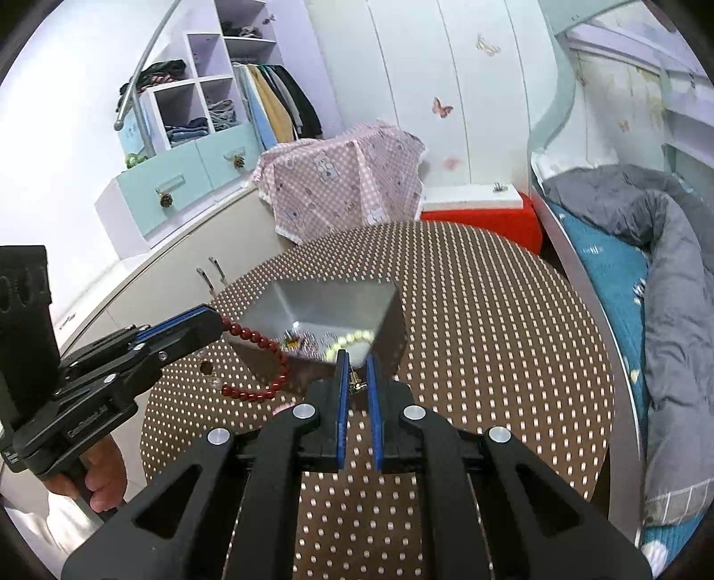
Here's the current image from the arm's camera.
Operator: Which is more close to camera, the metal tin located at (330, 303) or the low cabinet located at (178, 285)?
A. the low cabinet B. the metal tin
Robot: B. the metal tin
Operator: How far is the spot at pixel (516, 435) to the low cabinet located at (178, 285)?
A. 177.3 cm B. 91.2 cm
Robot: B. 91.2 cm
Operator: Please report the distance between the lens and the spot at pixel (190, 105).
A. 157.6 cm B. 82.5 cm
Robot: B. 82.5 cm
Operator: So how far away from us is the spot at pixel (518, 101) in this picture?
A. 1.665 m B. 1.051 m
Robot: B. 1.051 m
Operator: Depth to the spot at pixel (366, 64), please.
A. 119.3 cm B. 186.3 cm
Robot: A. 119.3 cm
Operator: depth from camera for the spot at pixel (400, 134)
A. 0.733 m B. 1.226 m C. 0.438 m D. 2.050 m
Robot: B. 1.226 m
